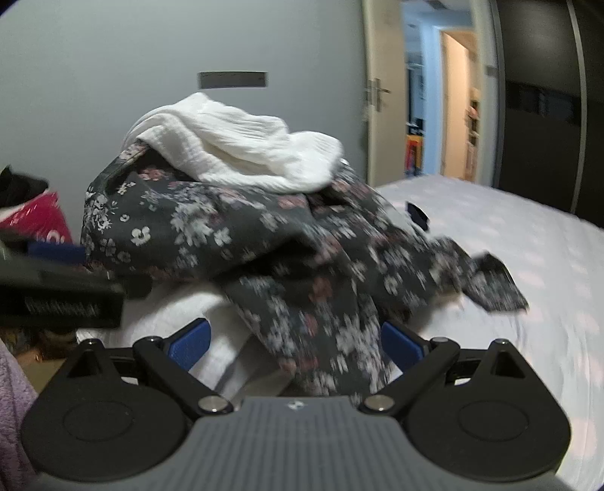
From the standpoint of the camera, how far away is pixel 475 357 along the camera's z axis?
0.076 m

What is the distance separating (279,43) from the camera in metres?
1.458

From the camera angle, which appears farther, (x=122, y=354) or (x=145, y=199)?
(x=145, y=199)

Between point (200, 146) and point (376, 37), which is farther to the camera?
point (376, 37)

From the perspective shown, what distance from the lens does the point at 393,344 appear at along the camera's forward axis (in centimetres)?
11.4

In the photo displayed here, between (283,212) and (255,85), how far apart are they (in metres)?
1.593

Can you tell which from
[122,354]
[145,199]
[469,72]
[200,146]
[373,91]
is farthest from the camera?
[469,72]

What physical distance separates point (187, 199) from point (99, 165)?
1234 millimetres

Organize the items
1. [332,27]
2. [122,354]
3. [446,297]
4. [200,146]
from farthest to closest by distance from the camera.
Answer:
[332,27] → [446,297] → [200,146] → [122,354]

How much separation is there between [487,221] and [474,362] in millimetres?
970

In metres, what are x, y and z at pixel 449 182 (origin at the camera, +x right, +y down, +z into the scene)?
(0.837, -0.375, 1.336)

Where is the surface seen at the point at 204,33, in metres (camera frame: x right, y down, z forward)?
(-0.516, -1.214, 1.143)

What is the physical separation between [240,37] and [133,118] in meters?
0.802

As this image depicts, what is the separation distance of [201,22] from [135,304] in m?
1.634

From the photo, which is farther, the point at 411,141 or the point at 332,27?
the point at 411,141

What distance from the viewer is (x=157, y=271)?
212 mm

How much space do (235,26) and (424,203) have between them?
1.459 metres

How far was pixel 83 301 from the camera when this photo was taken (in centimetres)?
11.4

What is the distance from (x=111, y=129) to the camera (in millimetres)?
1041

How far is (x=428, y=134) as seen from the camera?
3406 millimetres

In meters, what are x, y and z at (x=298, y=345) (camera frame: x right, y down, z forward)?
(0.002, 0.080, 0.226)

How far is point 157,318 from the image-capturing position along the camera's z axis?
0.721 ft

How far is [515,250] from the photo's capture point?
612 mm
